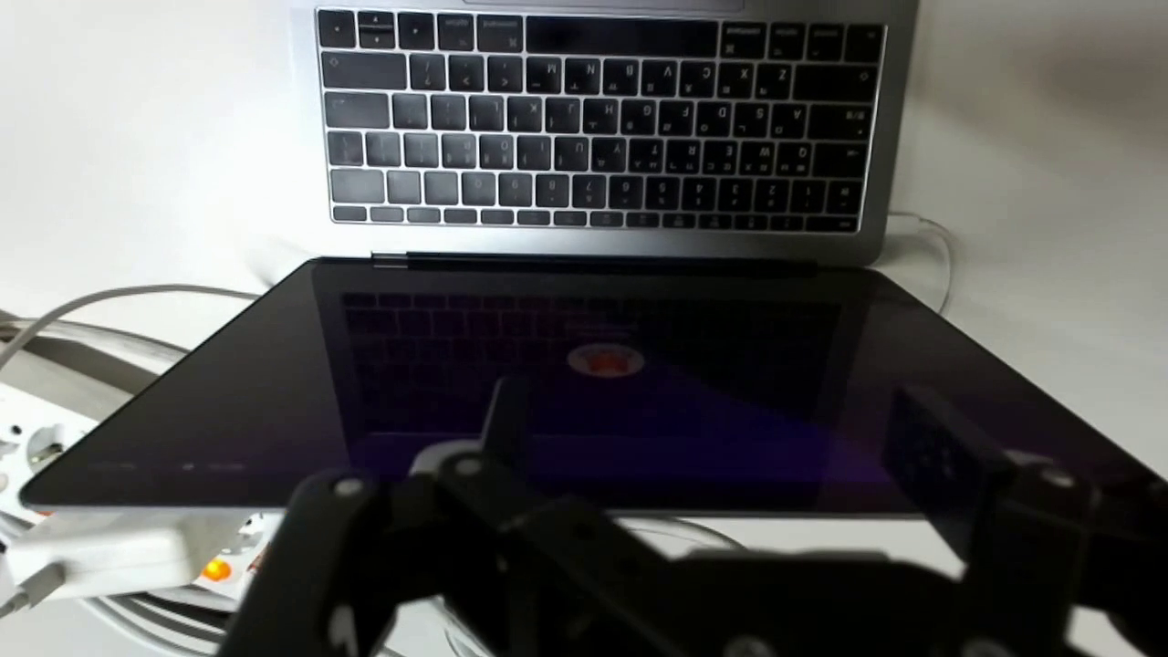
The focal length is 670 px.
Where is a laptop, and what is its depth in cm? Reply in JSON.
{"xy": [659, 129], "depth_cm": 34.1}
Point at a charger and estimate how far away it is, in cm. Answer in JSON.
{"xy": [95, 553], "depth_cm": 27.0}
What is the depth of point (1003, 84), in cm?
34.3
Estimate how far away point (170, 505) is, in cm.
16.4
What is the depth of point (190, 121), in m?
0.340
